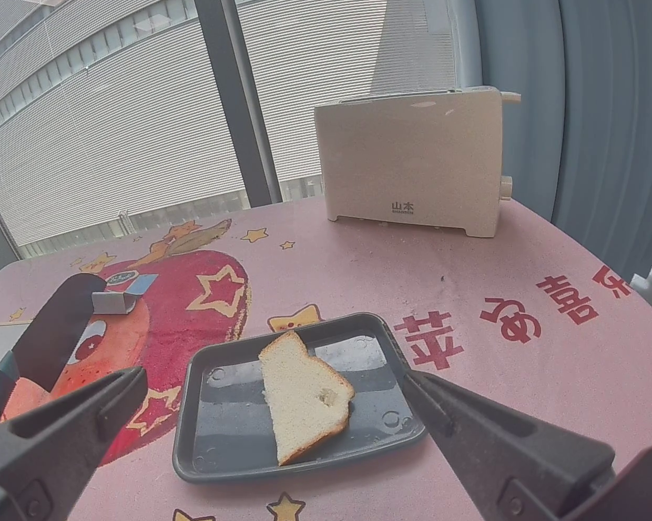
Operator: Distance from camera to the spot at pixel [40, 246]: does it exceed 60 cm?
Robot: yes
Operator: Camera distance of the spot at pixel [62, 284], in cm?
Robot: 21.2 cm
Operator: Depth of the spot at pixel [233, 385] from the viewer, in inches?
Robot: 7.3 in
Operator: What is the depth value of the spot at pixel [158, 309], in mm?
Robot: 273 mm
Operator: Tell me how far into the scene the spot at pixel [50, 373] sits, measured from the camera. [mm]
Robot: 175 mm
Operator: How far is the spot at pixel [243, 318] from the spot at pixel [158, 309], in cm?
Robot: 11.3 cm
